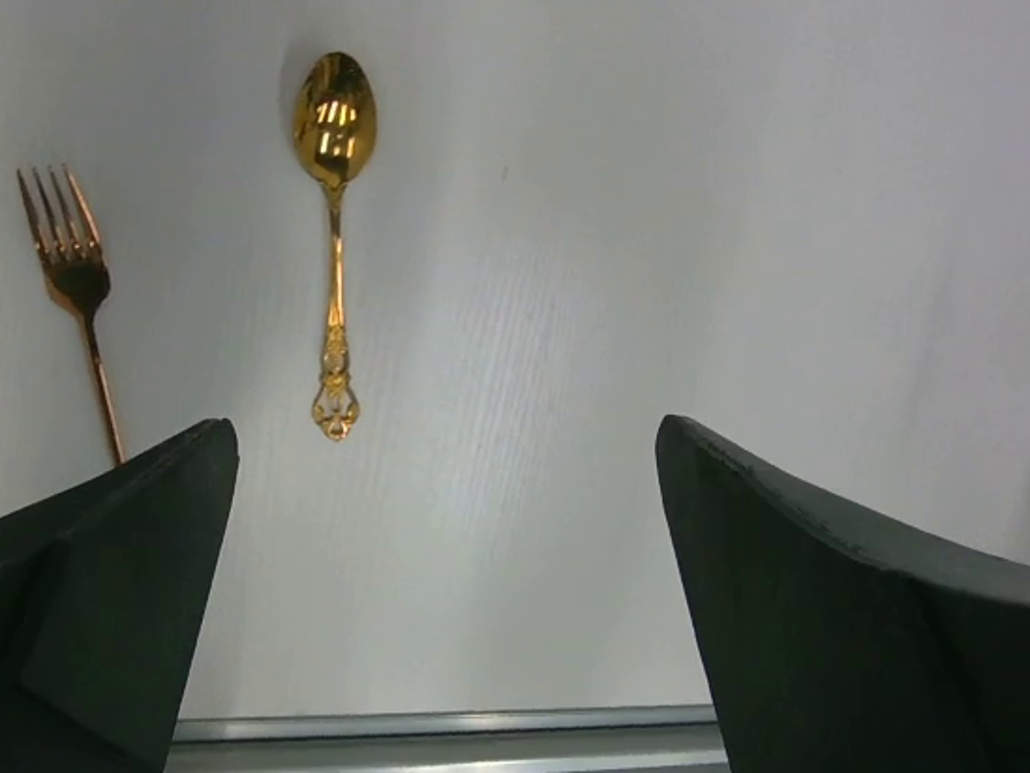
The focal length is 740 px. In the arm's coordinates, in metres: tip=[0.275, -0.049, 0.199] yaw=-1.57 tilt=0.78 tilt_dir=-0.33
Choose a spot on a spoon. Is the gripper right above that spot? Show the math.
Spoon: at (336, 104)
Going straight down, the gripper lands at: (321, 326)
Offset right in the picture ≈ 0.005 m
Offset up in the picture ≈ 0.090 m
Picture right, in the arm's axes = (cos(yaw), sin(yaw)) = (cos(-1.57), sin(-1.57)) = (0.001, -1.000)
Picture up, in the arm's axes = (-sin(yaw), cos(yaw)) = (1.000, 0.001)
Move = offset right · picture right + offset up · picture up = 0.005 · (0.001, -1.000) + 0.090 · (1.000, 0.001) = (0.090, -0.005) m
Goal = tip + move = (0.275, -0.049) + (0.090, -0.005) = (0.365, -0.054) m
Distance to move = √(0.090² + (-0.005)²) = 0.090 m
Lined up (within 0.02 m)? 0.090 ≥ 0.02, so no
